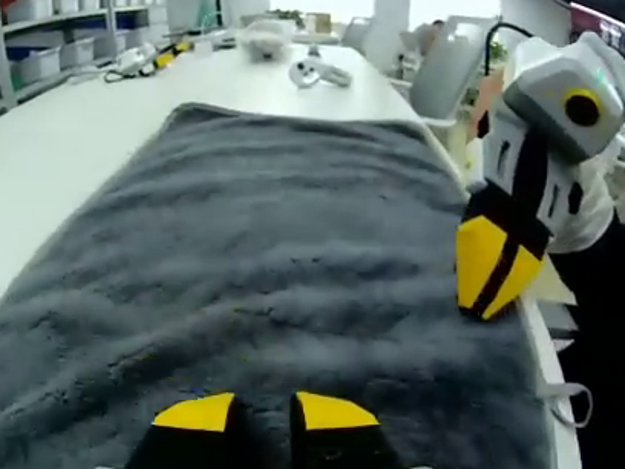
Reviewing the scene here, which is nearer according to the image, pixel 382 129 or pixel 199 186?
pixel 199 186

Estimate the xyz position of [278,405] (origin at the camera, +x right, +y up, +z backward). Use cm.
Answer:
(-1.2, -7.1, -12.2)

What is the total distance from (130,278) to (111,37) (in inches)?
142.57

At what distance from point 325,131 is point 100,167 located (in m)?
0.26

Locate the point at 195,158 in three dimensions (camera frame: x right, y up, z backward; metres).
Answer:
(-0.112, 0.076, -0.297)

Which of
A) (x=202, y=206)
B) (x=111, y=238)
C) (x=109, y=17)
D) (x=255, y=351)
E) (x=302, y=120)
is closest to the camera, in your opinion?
(x=255, y=351)

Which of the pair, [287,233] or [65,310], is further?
[287,233]

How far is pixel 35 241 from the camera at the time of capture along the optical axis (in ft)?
0.63

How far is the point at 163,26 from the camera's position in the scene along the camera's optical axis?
11.396ft

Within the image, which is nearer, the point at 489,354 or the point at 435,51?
the point at 489,354

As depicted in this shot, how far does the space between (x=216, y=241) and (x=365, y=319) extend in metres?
0.11

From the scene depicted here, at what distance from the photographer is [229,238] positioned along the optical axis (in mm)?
208

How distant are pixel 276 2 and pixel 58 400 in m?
5.75

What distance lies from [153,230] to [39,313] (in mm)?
100

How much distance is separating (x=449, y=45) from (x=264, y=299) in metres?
1.04

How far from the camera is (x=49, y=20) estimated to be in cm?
152.8

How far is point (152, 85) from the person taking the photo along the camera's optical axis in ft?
2.13

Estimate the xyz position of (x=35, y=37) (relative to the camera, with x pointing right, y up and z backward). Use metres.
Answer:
(-2.552, 2.033, -1.847)

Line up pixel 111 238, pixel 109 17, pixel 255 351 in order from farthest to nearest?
pixel 109 17 > pixel 111 238 > pixel 255 351

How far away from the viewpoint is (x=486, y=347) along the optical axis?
0.15 metres

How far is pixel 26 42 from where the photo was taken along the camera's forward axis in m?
1.75

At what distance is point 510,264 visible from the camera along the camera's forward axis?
164 millimetres

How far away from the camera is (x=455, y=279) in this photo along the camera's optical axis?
19.4cm
